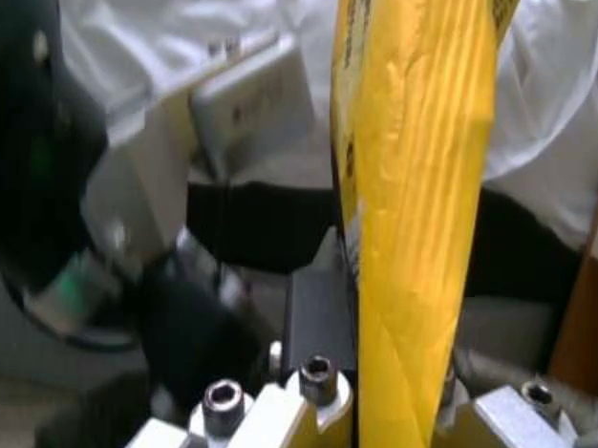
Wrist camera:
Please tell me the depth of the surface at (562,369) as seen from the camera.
86.6 cm
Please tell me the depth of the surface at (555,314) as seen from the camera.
86.5 cm
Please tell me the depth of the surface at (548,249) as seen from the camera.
82.0 cm
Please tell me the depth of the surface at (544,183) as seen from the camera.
77.3 cm
